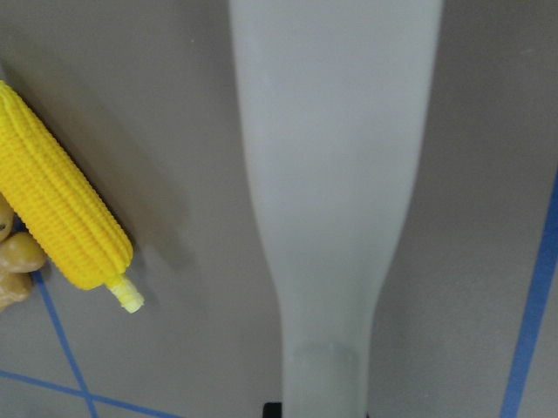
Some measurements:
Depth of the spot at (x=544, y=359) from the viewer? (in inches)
9.7 in
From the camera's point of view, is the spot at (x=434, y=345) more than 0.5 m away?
No
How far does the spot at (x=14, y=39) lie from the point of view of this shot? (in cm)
26.3 cm
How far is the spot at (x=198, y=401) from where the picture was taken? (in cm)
37.8 cm
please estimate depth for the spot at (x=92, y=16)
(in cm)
23.9 cm
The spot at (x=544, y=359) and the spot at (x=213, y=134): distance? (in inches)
9.7 in
